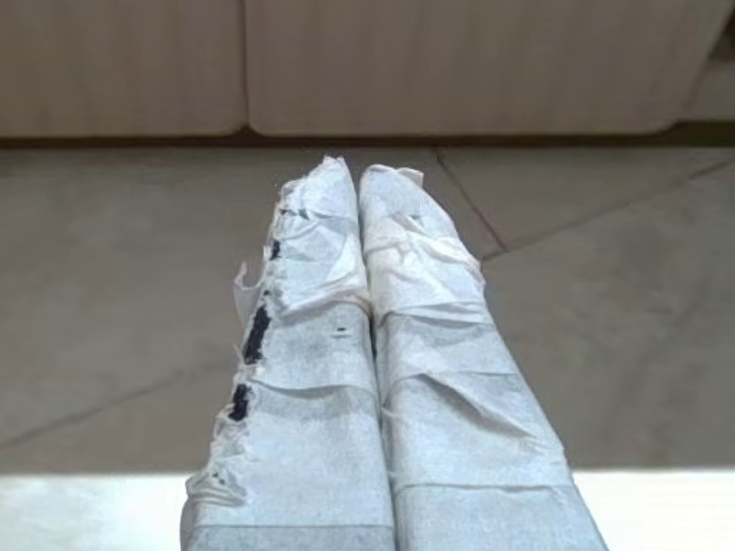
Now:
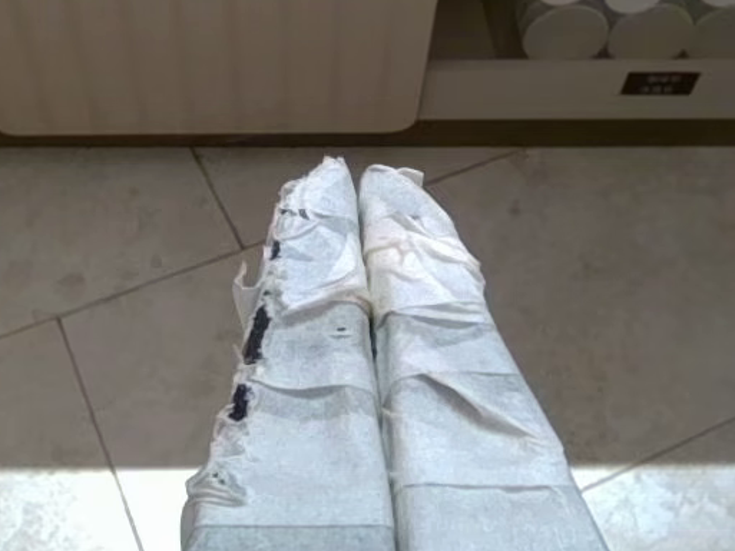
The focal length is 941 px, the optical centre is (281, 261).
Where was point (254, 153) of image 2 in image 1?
[495, 154]
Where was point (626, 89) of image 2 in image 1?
out of view
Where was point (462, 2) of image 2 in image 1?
hidden
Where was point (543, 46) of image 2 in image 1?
out of view
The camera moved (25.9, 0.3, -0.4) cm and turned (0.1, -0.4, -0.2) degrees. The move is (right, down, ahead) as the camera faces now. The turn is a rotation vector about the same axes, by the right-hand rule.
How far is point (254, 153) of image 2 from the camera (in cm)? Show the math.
In image 1: (495, 154)
Lens distortion: small
With the camera's turn undone = (495, 154) rotated by (-0.1, 0.4, 0.2) degrees = (502, 156)
Parallax in x = 502 − 254 = 248 px
Pixels from centre = 502 − 281 = 221 px
Depth = (focal length × move right − pixels from centre × move ahead) ÷ parallax = (941 × 25.9 − 221 × (-0.4)) ÷ 248 = (24371.9 − (-88.4)) ÷ 248 = 24460.3 ÷ 248 = 98.6 cm
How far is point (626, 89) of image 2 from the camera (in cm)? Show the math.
In image 1: out of view, so can't triangulate
Depth by eye ≈ 91.6 cm
